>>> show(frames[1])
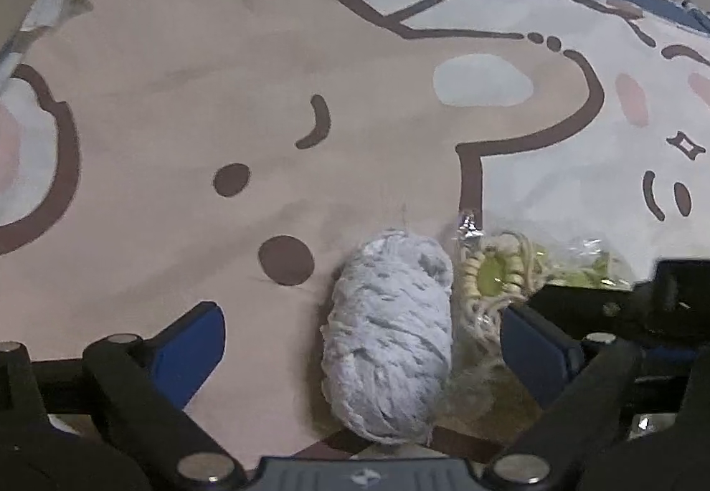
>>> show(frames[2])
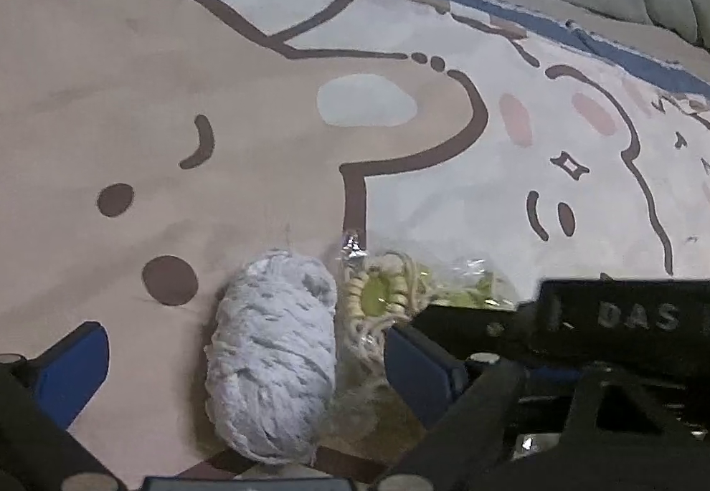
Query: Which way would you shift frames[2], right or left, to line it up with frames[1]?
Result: Right
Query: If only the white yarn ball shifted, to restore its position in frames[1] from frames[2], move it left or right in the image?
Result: Right
